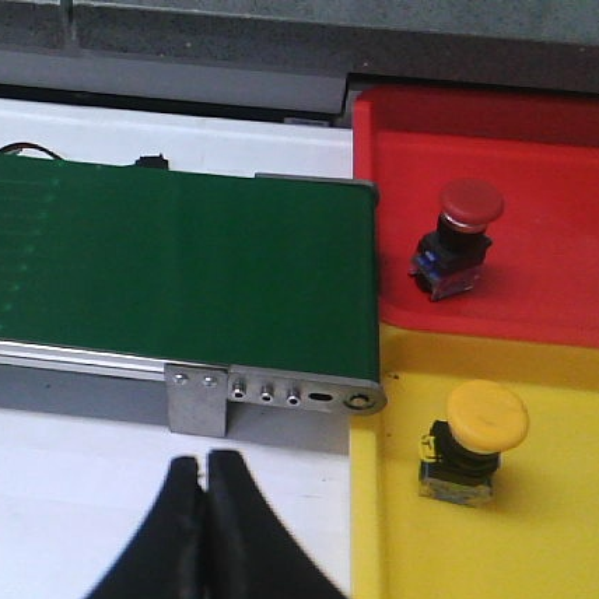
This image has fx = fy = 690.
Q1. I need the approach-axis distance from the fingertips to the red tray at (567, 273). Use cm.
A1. 36.2

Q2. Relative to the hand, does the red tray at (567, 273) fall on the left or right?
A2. right

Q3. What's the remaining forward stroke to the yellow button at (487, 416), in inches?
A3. 7.6

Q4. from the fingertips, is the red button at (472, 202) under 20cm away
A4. no

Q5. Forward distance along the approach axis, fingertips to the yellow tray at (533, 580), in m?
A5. 0.186

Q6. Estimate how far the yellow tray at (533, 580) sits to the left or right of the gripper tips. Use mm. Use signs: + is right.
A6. 163

